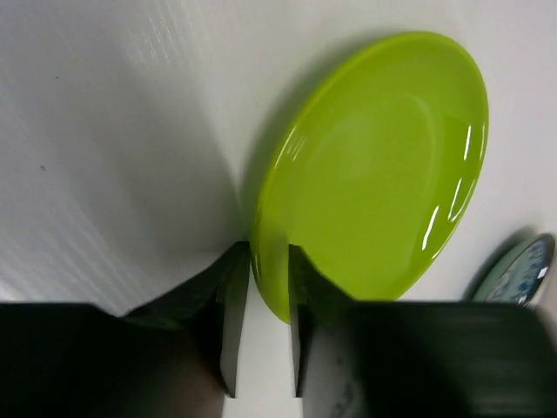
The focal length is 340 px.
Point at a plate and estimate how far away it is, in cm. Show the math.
Position in the image: (374, 171)
Edges: (286, 320), (453, 41)
Size in pixels = √((453 − 286)² + (320 − 41)²) = 325 px
True size ≈ 14.4 cm
Distance = focal length × true size ÷ size in pixels = 340 × 14.4 ÷ 325 = 15.1 cm
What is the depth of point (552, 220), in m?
0.366
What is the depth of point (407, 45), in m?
0.133
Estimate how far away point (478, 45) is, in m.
0.177
